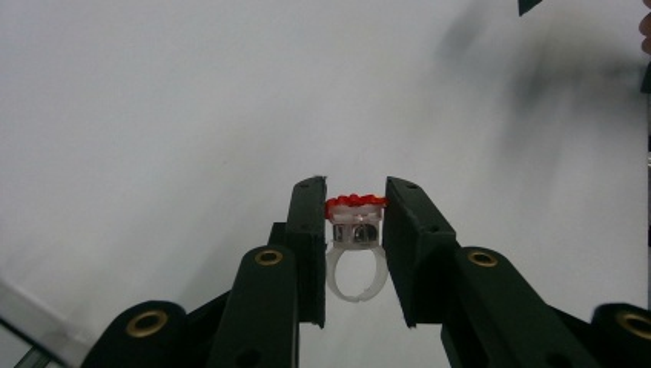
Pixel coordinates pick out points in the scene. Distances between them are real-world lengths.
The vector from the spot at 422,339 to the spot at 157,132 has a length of 200 millimeters.
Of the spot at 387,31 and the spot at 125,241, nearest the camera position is the spot at 125,241.
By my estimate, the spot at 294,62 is 257 millimeters from the camera.
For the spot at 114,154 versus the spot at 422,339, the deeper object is the spot at 114,154.
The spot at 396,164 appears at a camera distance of 219 millimeters.
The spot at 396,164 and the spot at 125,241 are 166 millimeters apart.
